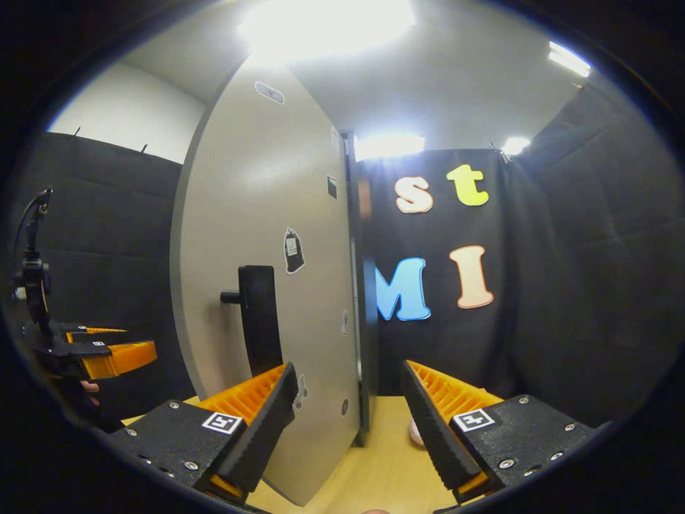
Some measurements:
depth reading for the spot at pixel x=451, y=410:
75 mm
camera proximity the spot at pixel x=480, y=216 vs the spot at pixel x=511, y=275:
the spot at pixel x=511, y=275
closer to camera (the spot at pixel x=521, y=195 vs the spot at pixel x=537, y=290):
the spot at pixel x=537, y=290
